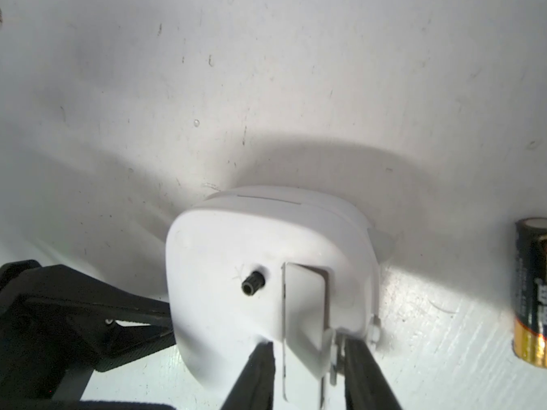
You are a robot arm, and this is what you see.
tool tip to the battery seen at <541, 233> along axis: 1.4 cm.
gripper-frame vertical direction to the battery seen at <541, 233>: Up.
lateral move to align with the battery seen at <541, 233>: Right: 8.3 cm.
